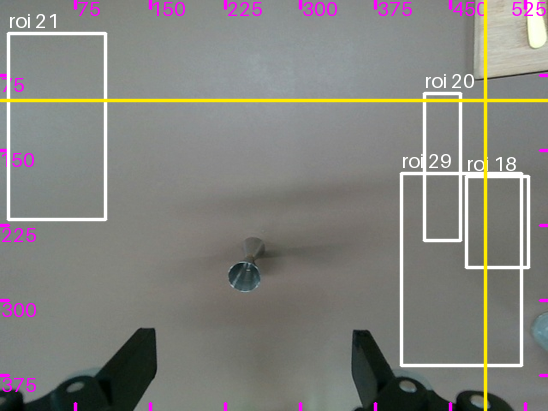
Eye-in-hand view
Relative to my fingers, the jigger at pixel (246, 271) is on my left.
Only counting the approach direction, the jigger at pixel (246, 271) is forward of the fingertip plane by 32 cm.
